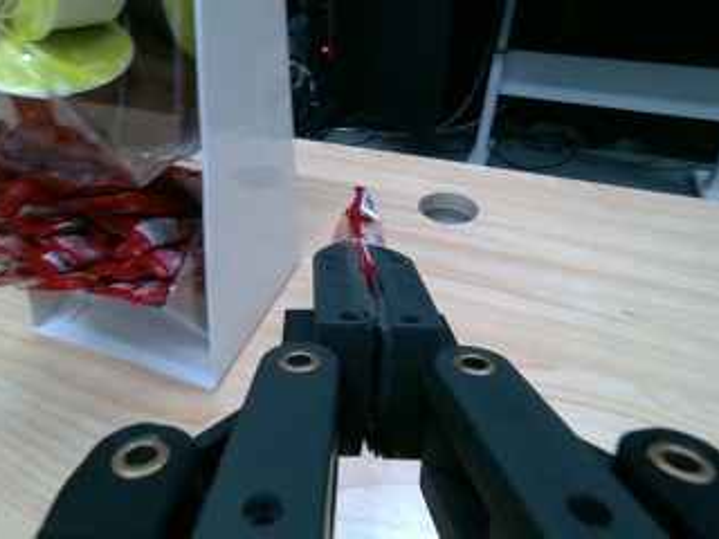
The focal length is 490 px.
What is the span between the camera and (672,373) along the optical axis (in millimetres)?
292

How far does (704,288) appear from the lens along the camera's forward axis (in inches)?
13.75

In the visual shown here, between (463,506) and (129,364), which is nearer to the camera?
(463,506)

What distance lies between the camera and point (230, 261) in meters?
0.255

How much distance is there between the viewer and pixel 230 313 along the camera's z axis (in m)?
0.268

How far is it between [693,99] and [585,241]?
1.492 meters

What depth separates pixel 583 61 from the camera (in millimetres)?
1574

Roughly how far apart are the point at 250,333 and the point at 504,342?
0.156 meters

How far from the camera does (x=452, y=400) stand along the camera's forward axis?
0.068 meters

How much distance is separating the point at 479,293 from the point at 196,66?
0.228 m

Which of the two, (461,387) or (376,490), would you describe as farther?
(376,490)

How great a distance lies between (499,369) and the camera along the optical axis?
74 millimetres

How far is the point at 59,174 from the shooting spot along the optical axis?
0.637 feet

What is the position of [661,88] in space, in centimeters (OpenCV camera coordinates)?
(91.0, -54.8, 155.2)

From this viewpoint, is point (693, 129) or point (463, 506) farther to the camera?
point (693, 129)

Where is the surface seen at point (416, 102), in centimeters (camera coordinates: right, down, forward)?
(18.2, -54.3, 160.4)

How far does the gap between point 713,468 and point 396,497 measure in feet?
0.629

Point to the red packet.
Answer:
(360, 221)
